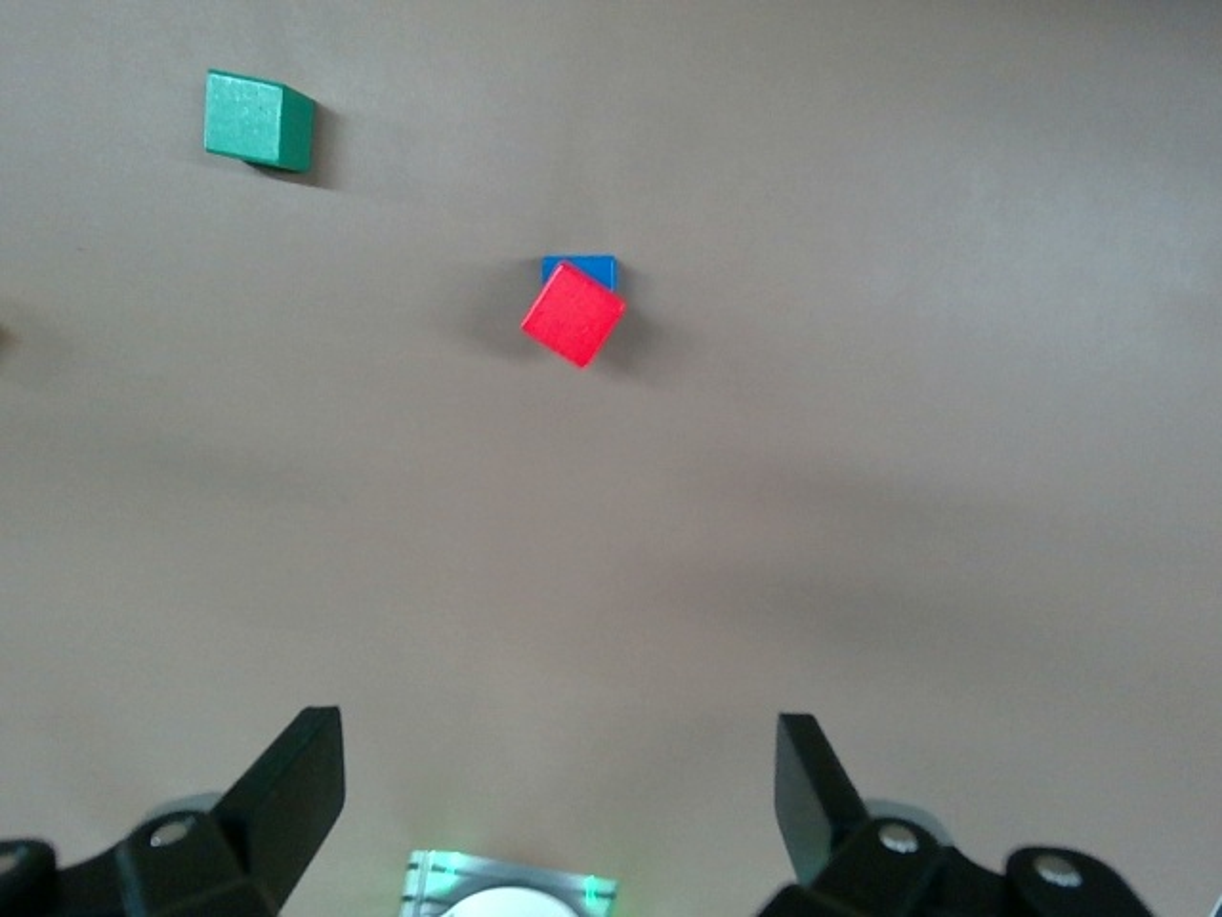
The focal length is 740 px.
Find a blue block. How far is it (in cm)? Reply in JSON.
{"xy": [596, 266], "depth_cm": 49.7}
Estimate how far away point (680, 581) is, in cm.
60.9
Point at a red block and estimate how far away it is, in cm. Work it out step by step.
Pixel: (575, 314)
Edge pixels: (551, 348), (596, 281)
Size in the image = sqrt((596 - 551)^2 + (348 - 281)^2) = 81 px
Actual size ≈ 4.9 cm
Depth = focal length * actual size / size in the image = 740 * 4.9 / 81 = 44.8 cm
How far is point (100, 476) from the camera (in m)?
0.579
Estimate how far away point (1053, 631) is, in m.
0.624
